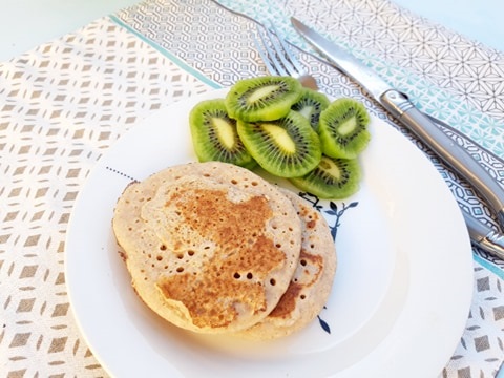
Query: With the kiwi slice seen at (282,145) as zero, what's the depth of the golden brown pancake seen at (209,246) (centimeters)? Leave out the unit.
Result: -6.6
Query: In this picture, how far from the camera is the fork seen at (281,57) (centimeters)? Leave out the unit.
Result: 60.6
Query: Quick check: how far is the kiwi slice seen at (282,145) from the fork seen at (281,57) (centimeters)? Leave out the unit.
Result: 12.8
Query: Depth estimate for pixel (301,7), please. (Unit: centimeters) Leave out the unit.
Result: 67.4
